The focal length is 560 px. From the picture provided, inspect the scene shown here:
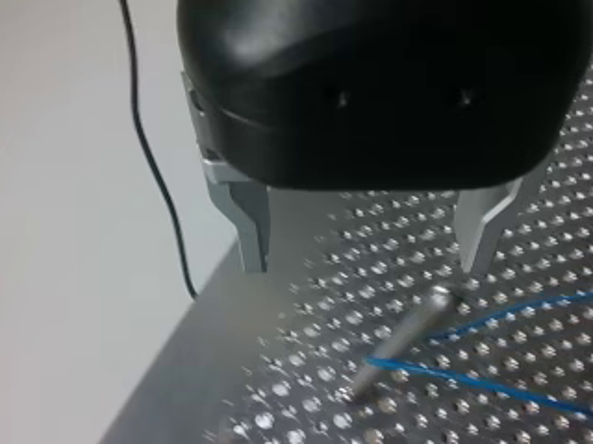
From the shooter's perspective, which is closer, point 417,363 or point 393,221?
point 417,363

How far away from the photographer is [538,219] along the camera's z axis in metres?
0.402

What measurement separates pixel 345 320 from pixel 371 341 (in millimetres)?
20

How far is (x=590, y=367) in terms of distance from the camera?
0.353 meters

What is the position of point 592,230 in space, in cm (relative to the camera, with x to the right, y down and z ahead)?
(21.5, 0.6, 40.3)

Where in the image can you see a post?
[401,337]

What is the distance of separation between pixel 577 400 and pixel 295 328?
18.1cm

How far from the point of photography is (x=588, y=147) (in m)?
0.440

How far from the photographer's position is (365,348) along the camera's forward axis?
34.2 centimetres

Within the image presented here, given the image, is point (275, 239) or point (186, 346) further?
point (275, 239)

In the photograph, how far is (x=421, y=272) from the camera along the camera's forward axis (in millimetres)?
372

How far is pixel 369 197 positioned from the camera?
39.5 centimetres

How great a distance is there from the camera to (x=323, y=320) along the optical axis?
34.8cm

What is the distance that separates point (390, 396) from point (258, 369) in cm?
8.0

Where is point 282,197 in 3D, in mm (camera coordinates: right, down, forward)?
(-9, -17, 388)

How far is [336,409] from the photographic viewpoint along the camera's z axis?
324 mm

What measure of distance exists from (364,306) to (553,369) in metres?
0.127

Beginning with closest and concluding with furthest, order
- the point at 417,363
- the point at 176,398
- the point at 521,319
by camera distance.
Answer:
the point at 176,398 → the point at 417,363 → the point at 521,319
